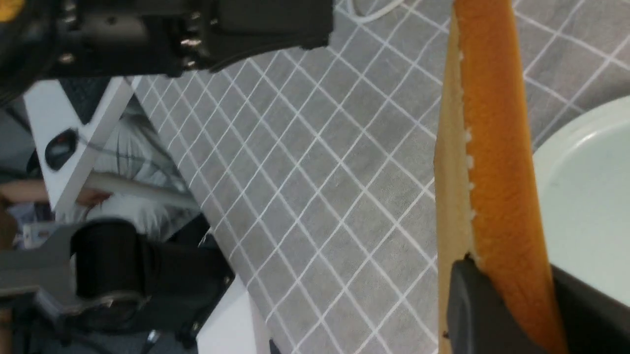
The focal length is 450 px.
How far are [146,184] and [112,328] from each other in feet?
2.57

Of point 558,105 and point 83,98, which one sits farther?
point 83,98

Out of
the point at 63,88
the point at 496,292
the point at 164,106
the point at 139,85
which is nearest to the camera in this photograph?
the point at 496,292

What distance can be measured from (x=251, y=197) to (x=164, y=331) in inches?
7.55

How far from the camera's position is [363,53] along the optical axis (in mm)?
478

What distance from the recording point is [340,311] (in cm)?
41.7

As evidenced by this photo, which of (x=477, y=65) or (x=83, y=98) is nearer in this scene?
(x=477, y=65)

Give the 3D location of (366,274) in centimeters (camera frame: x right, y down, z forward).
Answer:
(3.9, 8.2, 40.9)

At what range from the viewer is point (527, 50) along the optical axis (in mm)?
362

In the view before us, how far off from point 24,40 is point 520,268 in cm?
23.9

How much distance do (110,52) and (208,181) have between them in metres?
0.40

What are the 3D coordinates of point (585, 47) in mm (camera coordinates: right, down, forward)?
(194, -102, 333)

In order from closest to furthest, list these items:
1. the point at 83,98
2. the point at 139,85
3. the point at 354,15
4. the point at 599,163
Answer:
the point at 599,163 < the point at 354,15 < the point at 139,85 < the point at 83,98

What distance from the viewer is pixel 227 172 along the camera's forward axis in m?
0.58

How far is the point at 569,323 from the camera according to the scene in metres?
0.09

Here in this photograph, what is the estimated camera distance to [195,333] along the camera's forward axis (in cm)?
55.3

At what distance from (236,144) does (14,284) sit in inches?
11.17

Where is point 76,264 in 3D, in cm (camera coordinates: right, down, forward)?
(-24.6, 7.9, 44.4)

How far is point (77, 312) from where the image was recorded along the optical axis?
0.42 metres

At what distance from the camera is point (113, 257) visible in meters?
0.45

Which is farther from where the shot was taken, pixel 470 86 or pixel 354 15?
pixel 354 15

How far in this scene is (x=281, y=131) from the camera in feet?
1.75

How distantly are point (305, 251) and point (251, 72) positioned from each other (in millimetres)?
273
